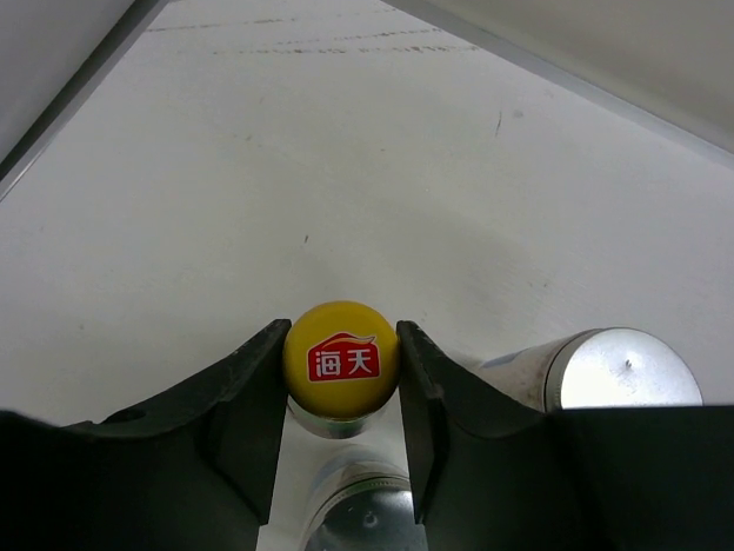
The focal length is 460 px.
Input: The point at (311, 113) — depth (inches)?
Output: 14.3 inches
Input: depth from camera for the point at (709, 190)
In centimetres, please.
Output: 37.8 centimetres
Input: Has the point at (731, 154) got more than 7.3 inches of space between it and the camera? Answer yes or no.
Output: yes
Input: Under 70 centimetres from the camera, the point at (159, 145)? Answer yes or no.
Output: yes
